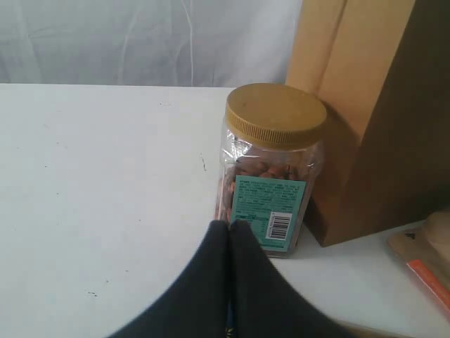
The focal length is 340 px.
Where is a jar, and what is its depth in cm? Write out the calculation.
Location: (271, 151)
Edge pixels: (220, 165), (318, 173)
Size in the image = sqrt((318 - 220)^2 + (173 - 165)^2) = 98 px
True size: about 8.4 cm
Depth = focal length * true size / size in the image = 340 * 8.4 / 98 = 29.1 cm
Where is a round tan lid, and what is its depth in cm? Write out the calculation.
Location: (271, 115)
Edge pixels: (226, 111), (324, 121)
Size in the image = sqrt((324 - 226)^2 + (121 - 111)^2) = 99 px
True size: about 7.6 cm
Depth = focal length * true size / size in the image = 340 * 7.6 / 99 = 26.1 cm
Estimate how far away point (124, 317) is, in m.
0.295
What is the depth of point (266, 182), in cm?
29.7
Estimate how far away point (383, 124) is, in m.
0.293
